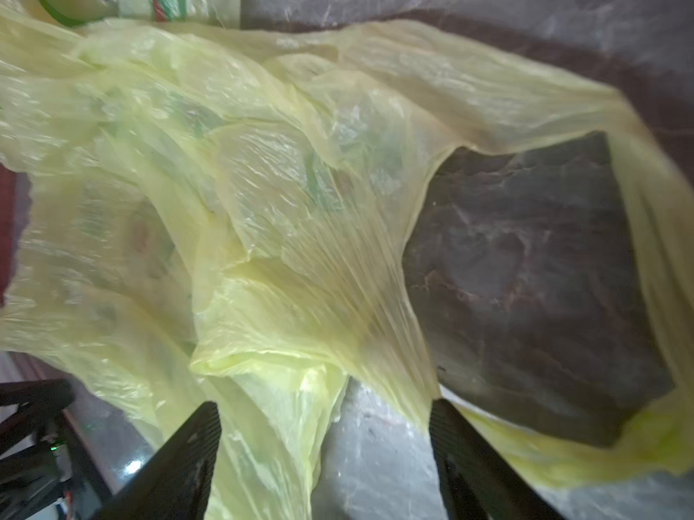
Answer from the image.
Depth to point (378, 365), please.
about 0.126 m
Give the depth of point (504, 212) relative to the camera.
about 0.121 m
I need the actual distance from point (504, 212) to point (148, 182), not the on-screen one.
about 0.209 m
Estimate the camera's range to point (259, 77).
about 0.122 m
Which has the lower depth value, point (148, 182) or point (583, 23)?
point (583, 23)
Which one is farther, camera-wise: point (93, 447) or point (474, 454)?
point (93, 447)
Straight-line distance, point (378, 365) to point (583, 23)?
about 0.137 m
